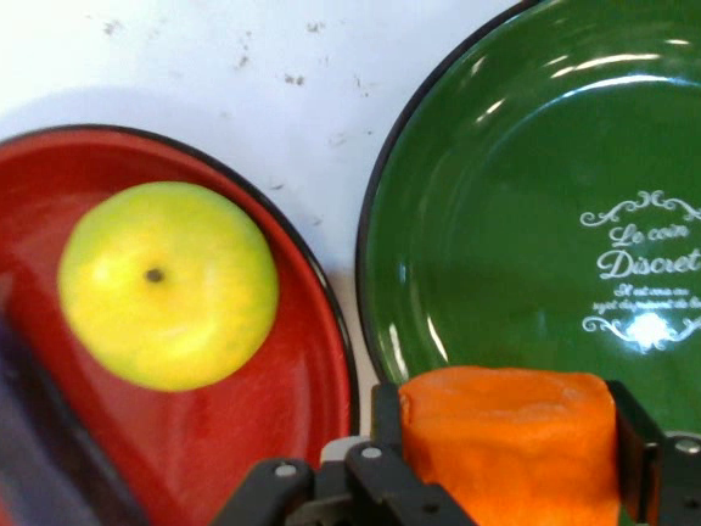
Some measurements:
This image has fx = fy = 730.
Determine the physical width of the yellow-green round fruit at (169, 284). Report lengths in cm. 7.8 centimeters
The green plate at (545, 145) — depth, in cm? 31.0 centimeters
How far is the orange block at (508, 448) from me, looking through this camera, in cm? 15.5 centimeters
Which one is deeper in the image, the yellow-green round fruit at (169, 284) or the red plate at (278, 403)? the red plate
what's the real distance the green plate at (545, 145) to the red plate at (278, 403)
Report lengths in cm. 16.2 centimeters
